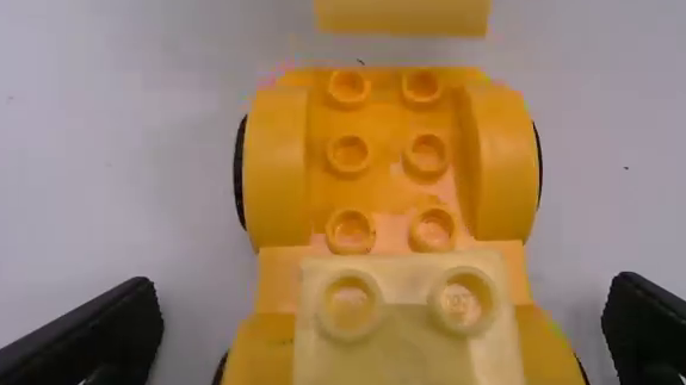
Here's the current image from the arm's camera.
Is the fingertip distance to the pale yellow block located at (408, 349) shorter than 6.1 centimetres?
Yes.

